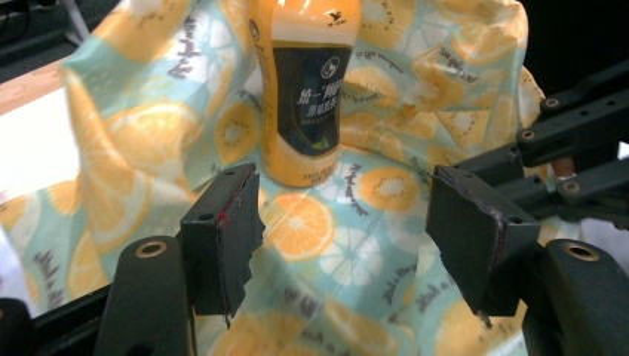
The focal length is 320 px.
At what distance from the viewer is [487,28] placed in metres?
0.165

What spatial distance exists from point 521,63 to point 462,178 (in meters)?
0.105

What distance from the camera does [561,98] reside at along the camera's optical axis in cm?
15.8

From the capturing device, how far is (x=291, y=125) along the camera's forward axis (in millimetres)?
202

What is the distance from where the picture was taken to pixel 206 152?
21.3cm

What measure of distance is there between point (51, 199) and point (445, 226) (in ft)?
0.504

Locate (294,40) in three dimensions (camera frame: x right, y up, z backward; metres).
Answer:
(-0.010, 0.068, -0.159)

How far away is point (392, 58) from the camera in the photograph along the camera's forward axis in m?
0.204

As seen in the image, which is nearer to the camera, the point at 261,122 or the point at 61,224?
the point at 61,224

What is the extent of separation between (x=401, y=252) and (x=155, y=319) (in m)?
0.186

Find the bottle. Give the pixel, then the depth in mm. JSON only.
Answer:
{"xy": [304, 89], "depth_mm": 181}

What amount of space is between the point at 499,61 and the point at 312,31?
0.315ft

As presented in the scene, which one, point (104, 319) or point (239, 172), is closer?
point (104, 319)

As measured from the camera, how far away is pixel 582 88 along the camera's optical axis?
0.509 feet

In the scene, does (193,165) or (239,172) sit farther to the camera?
(193,165)

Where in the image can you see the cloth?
[147, 134]

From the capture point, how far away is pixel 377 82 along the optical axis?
0.220 metres

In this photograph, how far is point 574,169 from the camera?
158mm

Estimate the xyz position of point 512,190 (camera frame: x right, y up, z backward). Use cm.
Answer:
(8.5, -0.5, -13.7)
